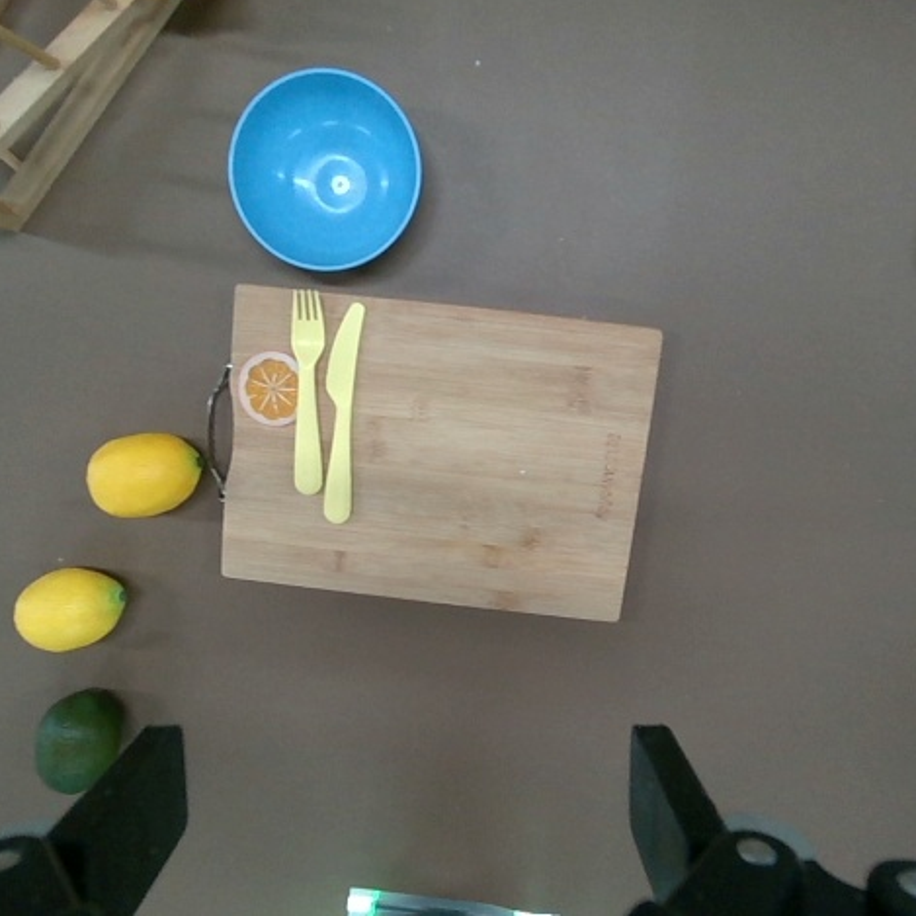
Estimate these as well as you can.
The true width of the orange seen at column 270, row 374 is 4.5 cm.
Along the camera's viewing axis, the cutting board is 58.9 cm out.
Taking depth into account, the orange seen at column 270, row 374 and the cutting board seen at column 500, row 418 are 18.2 cm apart.
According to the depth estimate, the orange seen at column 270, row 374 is 58.6 cm from the camera.
